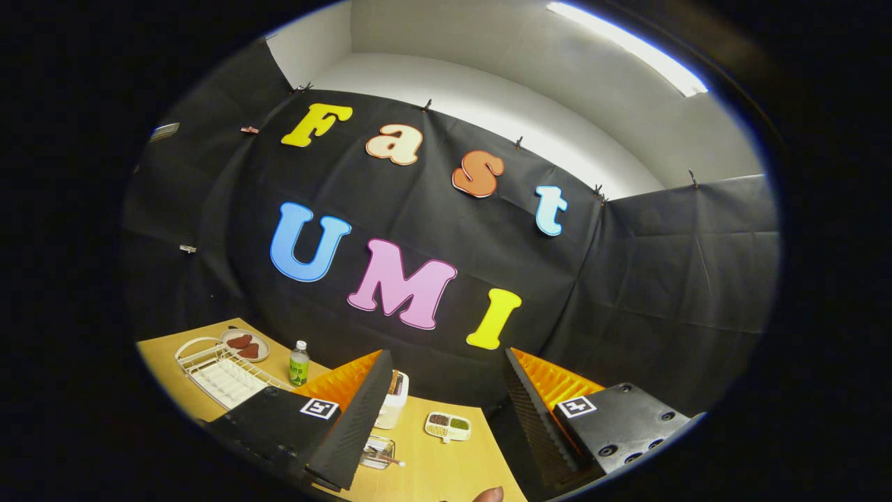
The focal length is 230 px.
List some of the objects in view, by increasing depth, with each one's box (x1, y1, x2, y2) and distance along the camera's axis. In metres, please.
- white plastic container: [374, 372, 409, 429]; 0.467 m
- green bottle: [289, 340, 309, 386]; 0.491 m
- colorful letter cutout: [270, 202, 351, 282]; 0.757 m
- colorful letter cutout: [282, 103, 353, 147]; 0.793 m
- colorful letter cutout: [348, 238, 457, 330]; 0.849 m
- colorful letter cutout: [366, 124, 423, 165]; 0.884 m
- colorful letter cutout: [466, 289, 522, 350]; 0.920 m
- colorful letter cutout: [452, 151, 505, 198]; 0.935 m
- colorful letter cutout: [536, 185, 568, 236]; 0.989 m

